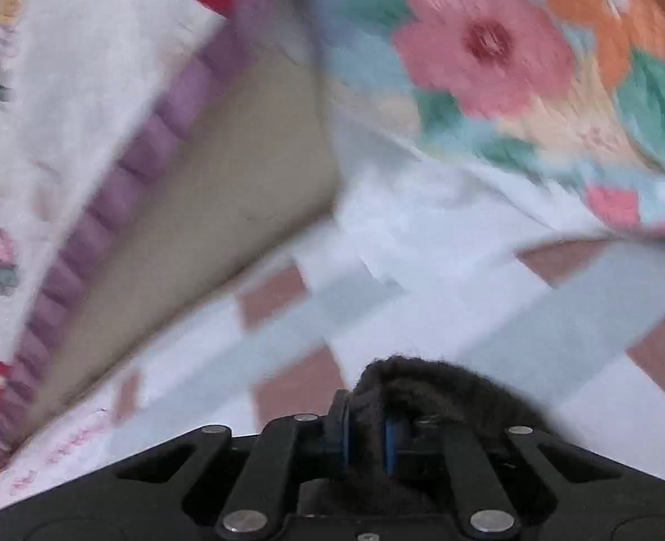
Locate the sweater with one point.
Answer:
[429,388]

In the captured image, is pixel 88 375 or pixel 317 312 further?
pixel 88 375

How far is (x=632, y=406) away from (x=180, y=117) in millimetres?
371

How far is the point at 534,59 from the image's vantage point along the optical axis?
29.4 cm

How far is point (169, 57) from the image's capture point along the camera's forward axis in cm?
29.8

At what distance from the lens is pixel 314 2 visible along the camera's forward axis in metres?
0.307

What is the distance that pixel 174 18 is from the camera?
28.3 cm

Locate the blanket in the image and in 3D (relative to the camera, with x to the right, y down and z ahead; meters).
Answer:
(626, 332), at (0.150, 0.029, 0.175)

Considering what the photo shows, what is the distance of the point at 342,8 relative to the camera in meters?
0.308

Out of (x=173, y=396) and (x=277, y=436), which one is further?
(x=173, y=396)

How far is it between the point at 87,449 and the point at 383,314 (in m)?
0.339

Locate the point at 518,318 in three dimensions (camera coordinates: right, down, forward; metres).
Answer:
(0.105, 0.026, 0.221)

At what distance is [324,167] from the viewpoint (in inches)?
16.27

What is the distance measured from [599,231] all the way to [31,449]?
0.679 metres

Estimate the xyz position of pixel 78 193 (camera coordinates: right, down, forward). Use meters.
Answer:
(-0.246, -0.078, 0.349)

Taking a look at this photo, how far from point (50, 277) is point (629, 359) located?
502 millimetres

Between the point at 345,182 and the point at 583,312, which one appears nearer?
the point at 583,312

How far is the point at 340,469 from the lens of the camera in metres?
0.093

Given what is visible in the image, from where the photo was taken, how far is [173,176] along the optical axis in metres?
0.375
